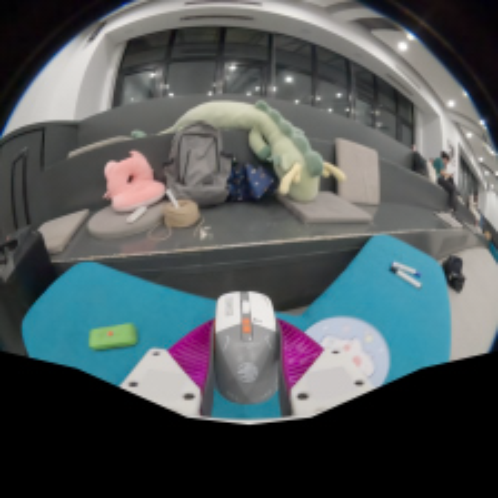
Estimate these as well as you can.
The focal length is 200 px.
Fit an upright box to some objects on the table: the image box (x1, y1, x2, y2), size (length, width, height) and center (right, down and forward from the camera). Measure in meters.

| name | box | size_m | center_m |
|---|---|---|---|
| green rectangular case | [89, 322, 138, 349] | [0.122, 0.044, 0.024] | [-0.263, 0.172, 0.271] |

